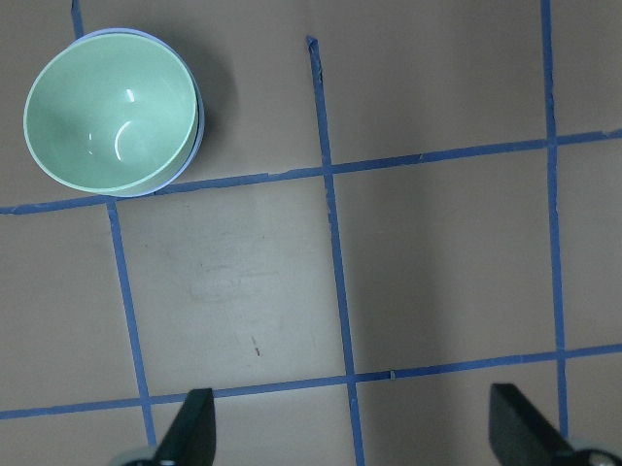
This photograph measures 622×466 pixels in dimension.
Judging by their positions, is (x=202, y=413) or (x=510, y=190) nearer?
(x=202, y=413)

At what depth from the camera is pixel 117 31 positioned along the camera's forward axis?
0.419 metres

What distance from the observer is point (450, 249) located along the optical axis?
0.507 meters

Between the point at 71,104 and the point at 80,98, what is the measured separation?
0.034 ft

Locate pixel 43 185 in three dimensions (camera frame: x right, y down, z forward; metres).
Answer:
(-0.301, -0.050, 0.496)

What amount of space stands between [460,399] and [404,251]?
19.5cm

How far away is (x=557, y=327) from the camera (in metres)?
0.523

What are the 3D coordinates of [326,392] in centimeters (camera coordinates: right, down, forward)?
(0.8, 19.1, 53.9)

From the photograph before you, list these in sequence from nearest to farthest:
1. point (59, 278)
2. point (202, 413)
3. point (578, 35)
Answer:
1. point (202, 413)
2. point (578, 35)
3. point (59, 278)

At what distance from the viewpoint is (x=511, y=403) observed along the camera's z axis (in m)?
0.130

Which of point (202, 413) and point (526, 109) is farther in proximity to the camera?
point (526, 109)

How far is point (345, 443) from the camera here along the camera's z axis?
1.813 feet

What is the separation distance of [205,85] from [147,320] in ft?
0.894

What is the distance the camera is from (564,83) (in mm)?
467

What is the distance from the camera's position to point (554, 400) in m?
0.541

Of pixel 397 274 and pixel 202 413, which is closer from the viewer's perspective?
pixel 202 413

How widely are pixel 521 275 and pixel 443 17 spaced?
0.950 ft

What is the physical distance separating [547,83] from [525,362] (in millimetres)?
315

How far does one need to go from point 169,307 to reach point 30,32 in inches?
12.73

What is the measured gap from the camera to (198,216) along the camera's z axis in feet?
1.645

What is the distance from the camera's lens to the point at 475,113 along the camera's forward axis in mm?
477

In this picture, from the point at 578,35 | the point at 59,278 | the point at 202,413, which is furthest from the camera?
the point at 59,278

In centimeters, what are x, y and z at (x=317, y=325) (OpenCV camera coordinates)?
(-0.2, 10.9, 52.5)
